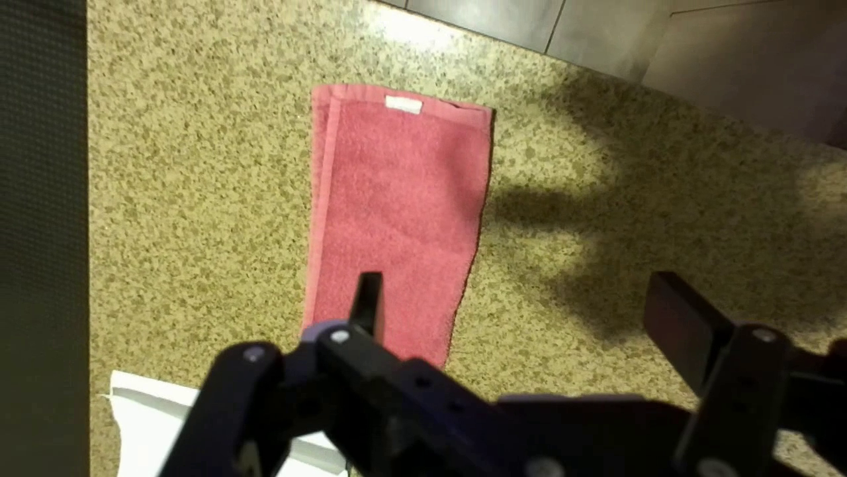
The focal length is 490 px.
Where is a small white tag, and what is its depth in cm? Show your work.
Pixel: (404, 104)
Edge pixels: (385, 99), (421, 108)
Size in the image = √((421 − 385)² + (108 − 99)²) = 37 px
Real size ≈ 3.0 cm
Distance from the camera = focal length × real size / size in the image = 490 × 3.0 / 37 = 39.7 cm
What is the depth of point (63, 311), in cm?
154.2
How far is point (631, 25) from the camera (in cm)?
107.9
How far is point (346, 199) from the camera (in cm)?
42.8
